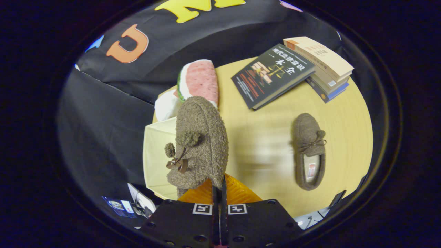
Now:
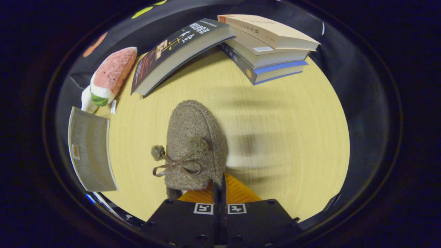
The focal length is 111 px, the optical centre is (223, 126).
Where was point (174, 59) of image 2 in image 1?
[286, 86]
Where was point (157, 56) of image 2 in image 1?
[266, 80]
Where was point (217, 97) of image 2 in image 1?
[310, 112]
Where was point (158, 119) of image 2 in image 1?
[277, 127]
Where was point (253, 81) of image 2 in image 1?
[325, 101]
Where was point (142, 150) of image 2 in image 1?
[266, 149]
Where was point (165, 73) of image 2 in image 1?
[278, 94]
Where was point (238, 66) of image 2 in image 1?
[314, 90]
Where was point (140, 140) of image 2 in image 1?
[263, 142]
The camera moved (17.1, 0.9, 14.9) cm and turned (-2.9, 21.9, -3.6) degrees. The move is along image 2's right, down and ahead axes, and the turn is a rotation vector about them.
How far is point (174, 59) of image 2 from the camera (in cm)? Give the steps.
Same point in image 1: (286, 86)
Lens distortion: too large to triangulate
Depth ≈ 15.5 cm
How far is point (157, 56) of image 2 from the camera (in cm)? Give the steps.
Same point in image 1: (266, 80)
Lens distortion: too large to triangulate
Depth ≈ 16.4 cm
